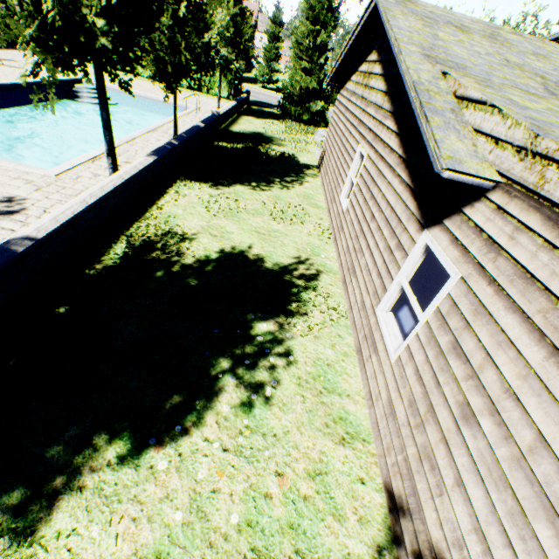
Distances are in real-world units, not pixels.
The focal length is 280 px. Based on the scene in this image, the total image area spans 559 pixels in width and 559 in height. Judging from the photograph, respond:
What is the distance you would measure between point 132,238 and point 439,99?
6297 millimetres

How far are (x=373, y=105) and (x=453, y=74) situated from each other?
3747 mm

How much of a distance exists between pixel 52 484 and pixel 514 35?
12.4 meters

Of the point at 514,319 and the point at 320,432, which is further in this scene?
the point at 320,432

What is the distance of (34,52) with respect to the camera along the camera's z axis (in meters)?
5.70

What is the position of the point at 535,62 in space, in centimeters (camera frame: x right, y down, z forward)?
(530, -449, 578)

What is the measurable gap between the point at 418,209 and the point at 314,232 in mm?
4724

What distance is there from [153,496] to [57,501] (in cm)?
91

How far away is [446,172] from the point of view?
2.73 m

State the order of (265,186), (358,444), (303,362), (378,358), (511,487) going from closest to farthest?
(511,487) < (358,444) < (378,358) < (303,362) < (265,186)

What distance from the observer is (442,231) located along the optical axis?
344 cm

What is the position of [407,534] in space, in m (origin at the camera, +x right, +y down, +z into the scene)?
(1.37, 2.74, 2.99)

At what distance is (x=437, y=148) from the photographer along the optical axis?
282cm

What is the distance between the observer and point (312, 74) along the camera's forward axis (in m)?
21.2

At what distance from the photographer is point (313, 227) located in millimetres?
8953

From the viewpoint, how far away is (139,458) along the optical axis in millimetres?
3264

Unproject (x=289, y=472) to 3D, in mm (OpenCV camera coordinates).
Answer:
(125, 2404, 3488)

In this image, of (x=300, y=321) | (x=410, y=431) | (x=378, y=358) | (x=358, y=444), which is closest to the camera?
(x=410, y=431)

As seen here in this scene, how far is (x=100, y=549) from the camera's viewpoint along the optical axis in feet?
8.68

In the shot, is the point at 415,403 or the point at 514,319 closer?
the point at 514,319

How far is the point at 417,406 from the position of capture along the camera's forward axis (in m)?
3.24

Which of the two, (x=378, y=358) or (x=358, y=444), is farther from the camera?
(x=378, y=358)

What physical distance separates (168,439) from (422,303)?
20.4ft
